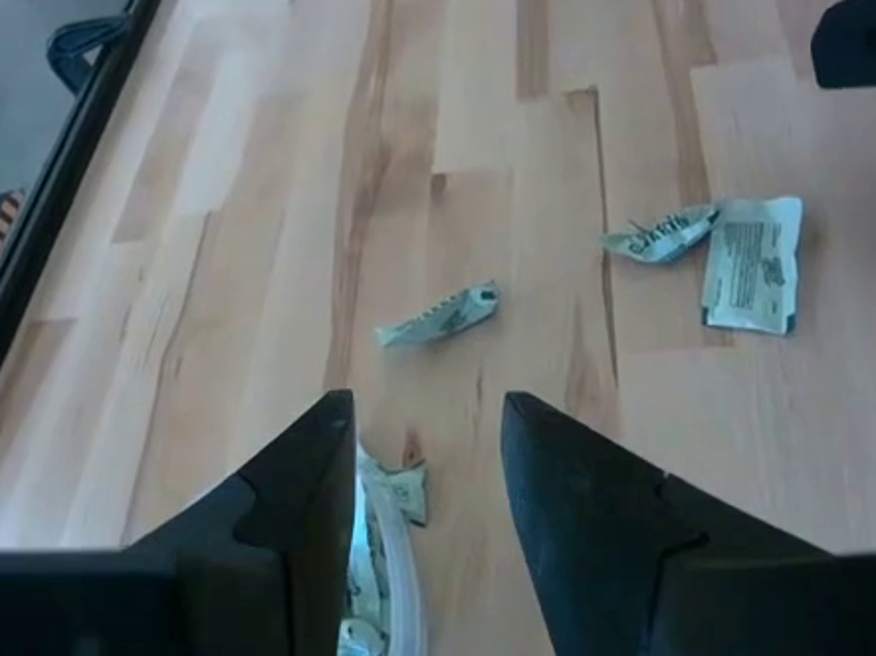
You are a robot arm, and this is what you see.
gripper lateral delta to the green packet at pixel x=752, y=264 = 14.1 centimeters to the right
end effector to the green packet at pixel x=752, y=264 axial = 14.9 centimeters
